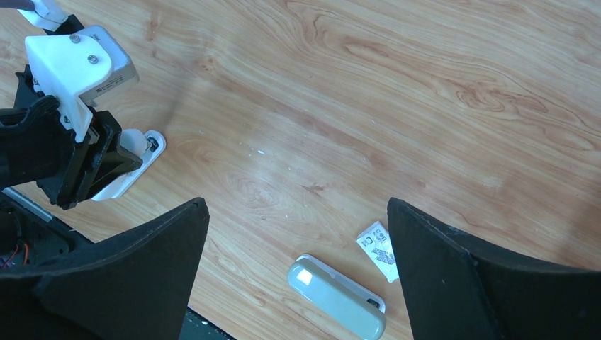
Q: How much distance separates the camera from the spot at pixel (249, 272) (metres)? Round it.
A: About 0.35 metres.
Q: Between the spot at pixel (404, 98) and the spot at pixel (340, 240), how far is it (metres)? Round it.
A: Straight line: 0.16 metres.
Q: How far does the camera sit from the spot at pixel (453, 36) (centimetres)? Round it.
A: About 30 centimetres.
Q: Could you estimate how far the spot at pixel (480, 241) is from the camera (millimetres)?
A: I'd say 90 millimetres.
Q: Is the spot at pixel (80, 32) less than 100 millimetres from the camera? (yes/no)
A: No
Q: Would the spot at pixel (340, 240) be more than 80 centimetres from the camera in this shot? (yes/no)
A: No
